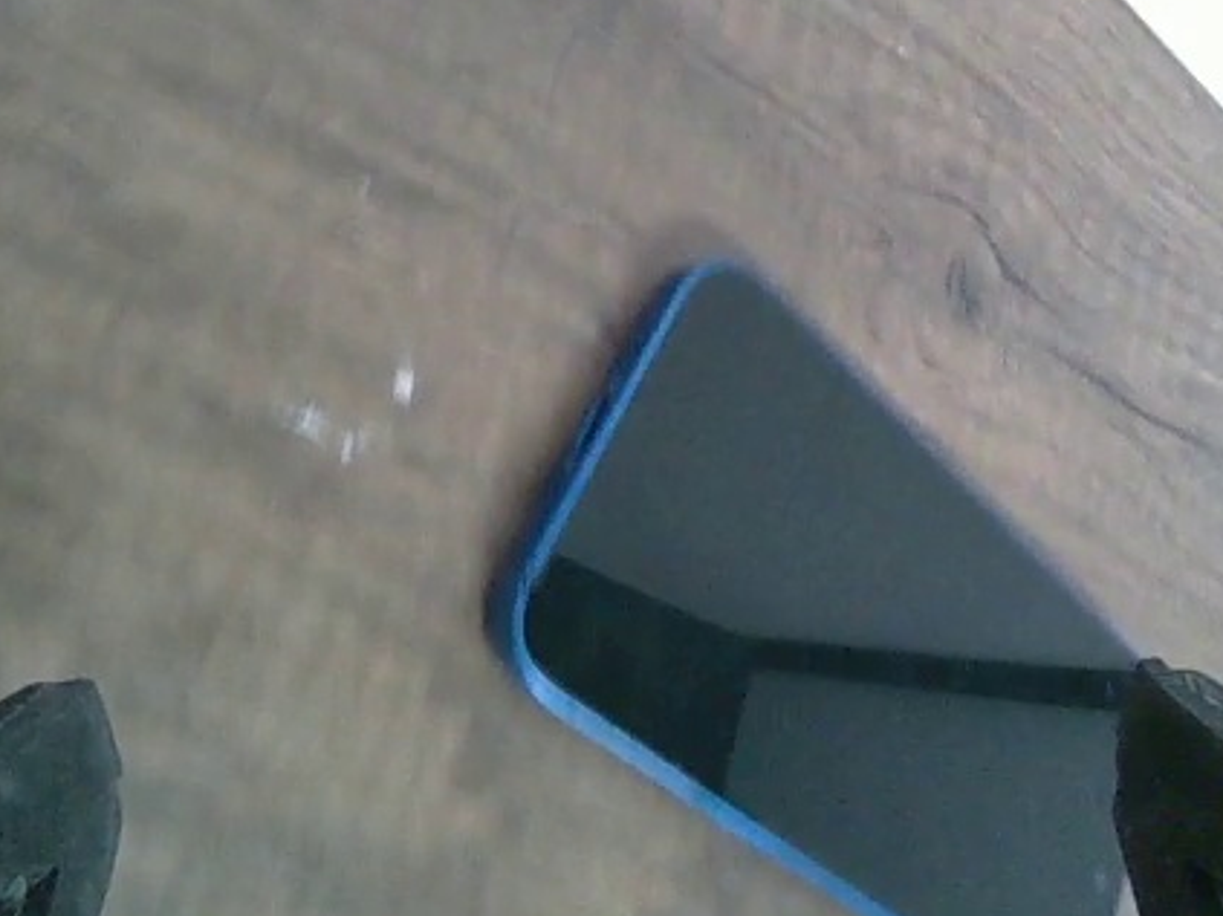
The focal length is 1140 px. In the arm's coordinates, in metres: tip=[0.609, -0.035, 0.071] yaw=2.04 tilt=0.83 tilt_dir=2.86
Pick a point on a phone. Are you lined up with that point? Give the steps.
Phone: at (758, 590)
Going straight down, the gripper lands at: (346, 667)
Gap right in the image ~ 0.062 m
Gap up in the image ~ 0.005 m
Image right, in the arm's axes = (cos(yaw), sin(yaw)) = (cos(2.04), sin(2.04)) = (-0.452, 0.892)
Image up, in the arm's axes = (-sin(yaw), cos(yaw)) = (-0.892, -0.452)
Move = gap right * image right + gap up * image up = 0.062 * (-0.452, 0.892) + 0.005 * (-0.892, -0.452) = (-0.032, 0.053) m
Goal = tip + move = (0.609, -0.035) + (-0.032, 0.053) = (0.577, 0.018) m
Length of the move = sqrt((-0.032)**2 + 0.053**2) = 0.062 m
Lined up (within 0.02 m)? 0.062 >= 0.02, so no
